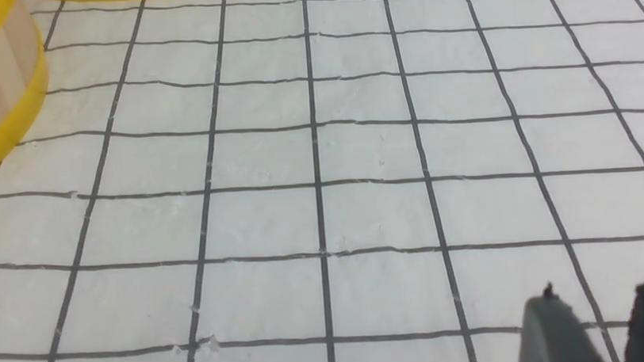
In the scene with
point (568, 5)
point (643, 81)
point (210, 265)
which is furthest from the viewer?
point (568, 5)

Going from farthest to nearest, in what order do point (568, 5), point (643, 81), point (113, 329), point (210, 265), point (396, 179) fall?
point (568, 5)
point (643, 81)
point (396, 179)
point (210, 265)
point (113, 329)

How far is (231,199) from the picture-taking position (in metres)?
0.302

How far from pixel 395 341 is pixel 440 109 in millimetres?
133

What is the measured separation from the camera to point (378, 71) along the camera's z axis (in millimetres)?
367

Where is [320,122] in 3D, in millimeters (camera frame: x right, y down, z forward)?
(-1, -28, 337)

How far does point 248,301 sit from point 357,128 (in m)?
0.107

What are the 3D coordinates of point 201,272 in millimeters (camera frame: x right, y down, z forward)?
(-46, 35, 274)

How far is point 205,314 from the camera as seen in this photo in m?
0.260

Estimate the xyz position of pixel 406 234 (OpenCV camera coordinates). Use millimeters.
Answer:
(33, 21, 285)

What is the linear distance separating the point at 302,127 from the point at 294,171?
0.098ft

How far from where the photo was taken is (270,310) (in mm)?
260

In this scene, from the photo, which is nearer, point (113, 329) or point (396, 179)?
point (113, 329)

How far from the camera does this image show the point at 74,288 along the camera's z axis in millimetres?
270

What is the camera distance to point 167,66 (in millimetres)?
375

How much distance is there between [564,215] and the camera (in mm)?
291

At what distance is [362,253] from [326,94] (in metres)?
0.104

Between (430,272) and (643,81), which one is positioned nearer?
(430,272)

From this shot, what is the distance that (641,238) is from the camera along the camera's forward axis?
28.0 cm

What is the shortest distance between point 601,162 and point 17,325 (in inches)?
9.59

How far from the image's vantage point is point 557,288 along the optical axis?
264 millimetres

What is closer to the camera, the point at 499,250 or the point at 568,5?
the point at 499,250

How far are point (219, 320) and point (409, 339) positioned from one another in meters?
0.068
